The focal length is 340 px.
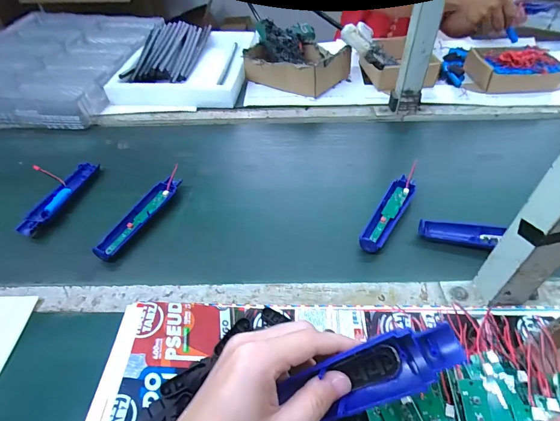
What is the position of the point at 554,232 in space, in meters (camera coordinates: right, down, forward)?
(0.247, 0.020, 0.305)

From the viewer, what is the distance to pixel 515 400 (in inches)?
10.65

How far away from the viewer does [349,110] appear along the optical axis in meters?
0.742

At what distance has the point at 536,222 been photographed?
0.320 meters

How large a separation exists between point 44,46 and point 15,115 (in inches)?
15.78

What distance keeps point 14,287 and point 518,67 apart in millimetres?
1004

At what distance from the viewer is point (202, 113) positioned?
29.64 inches

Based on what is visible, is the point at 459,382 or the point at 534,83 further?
the point at 534,83

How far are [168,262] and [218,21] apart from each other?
2.343 metres

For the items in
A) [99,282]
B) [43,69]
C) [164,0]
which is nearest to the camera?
[99,282]

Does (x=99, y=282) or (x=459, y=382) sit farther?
(x=99, y=282)

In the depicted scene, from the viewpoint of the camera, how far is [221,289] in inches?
17.02

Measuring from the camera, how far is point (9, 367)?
1.215 ft

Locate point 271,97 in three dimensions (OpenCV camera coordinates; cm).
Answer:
(-1.9, -26.3, 78.9)

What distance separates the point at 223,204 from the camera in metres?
0.593

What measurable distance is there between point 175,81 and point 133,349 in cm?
63.1

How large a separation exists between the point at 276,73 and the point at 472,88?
1.547 ft

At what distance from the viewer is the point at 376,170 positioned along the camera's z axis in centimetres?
66.9

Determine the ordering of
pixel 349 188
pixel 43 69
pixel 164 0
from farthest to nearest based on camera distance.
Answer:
pixel 164 0 > pixel 43 69 > pixel 349 188

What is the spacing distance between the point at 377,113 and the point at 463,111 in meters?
0.187

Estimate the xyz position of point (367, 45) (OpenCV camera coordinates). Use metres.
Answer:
(0.201, -0.381, 0.784)

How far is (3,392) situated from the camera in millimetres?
353

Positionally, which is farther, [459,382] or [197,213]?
[197,213]
